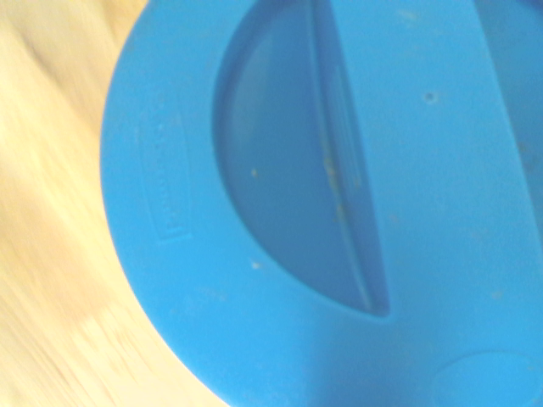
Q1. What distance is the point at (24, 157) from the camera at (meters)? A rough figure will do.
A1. 0.35

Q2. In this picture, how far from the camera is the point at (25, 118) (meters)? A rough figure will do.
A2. 0.34

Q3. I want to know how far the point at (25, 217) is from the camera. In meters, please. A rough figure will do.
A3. 0.35

